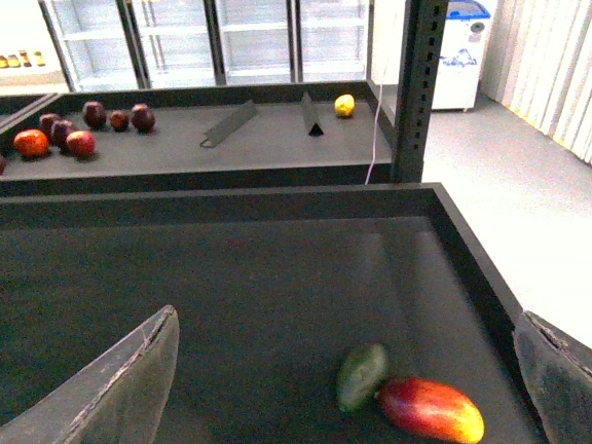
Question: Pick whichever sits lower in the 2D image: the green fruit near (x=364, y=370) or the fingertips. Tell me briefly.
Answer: In the 2D image, the green fruit near (x=364, y=370) appears lower than the fingertips.

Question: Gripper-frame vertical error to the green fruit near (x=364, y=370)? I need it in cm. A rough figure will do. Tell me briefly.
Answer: Shift 33 centimetres down.

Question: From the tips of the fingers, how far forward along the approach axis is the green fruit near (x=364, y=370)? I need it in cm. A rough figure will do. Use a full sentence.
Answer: In the pointing direction, the distance still to close between the jaws and the green fruit near (x=364, y=370) is 27 centimetres.

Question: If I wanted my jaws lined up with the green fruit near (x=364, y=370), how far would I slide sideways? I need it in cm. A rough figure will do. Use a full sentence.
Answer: Measured left/right from the fingertips, the green fruit near (x=364, y=370) sits 5 centimetres right.

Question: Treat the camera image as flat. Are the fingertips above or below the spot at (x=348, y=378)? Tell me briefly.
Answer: The fingertips appear above the spot at (x=348, y=378) in the camera image.

